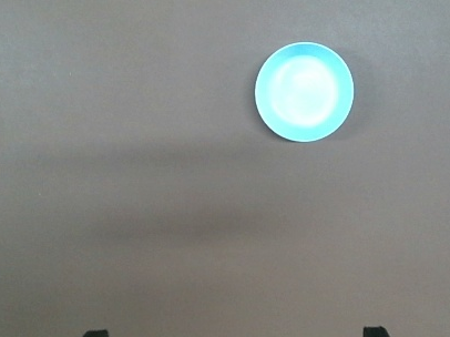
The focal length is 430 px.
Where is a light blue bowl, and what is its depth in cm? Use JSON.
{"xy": [305, 83], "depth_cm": 55.4}
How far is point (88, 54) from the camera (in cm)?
56.7
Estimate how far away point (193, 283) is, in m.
0.630
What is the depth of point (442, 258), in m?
0.603
